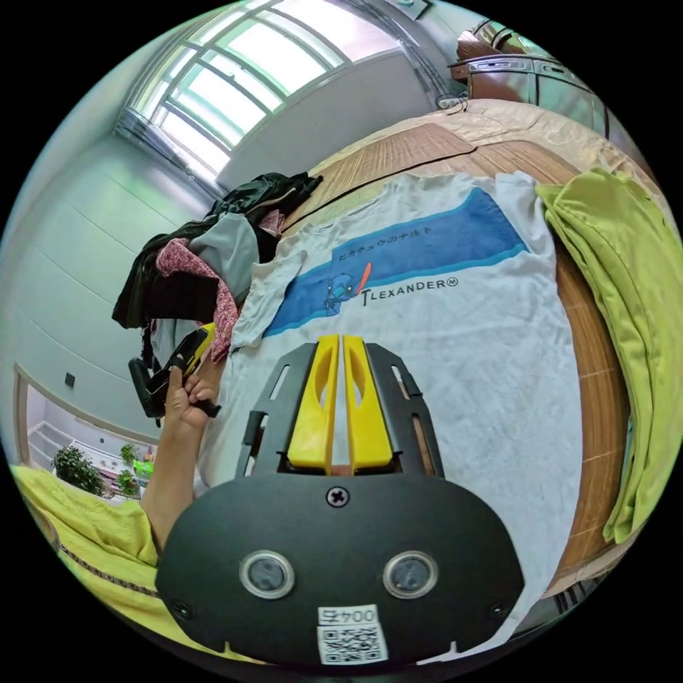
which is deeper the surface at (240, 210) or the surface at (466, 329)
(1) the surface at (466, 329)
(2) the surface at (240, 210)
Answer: (2) the surface at (240, 210)
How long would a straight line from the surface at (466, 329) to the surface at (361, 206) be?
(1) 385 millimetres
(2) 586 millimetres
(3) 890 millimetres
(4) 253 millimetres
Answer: (1) 385 millimetres
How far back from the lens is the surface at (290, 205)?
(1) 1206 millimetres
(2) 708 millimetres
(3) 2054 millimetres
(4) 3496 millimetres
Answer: (2) 708 millimetres
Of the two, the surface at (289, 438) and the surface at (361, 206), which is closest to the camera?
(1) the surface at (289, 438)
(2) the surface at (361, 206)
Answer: (1) the surface at (289, 438)
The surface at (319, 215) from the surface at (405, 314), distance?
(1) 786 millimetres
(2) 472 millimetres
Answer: (2) 472 millimetres
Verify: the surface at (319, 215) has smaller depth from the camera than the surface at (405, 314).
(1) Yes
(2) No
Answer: (2) No
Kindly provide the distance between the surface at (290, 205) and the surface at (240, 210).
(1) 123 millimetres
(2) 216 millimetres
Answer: (2) 216 millimetres
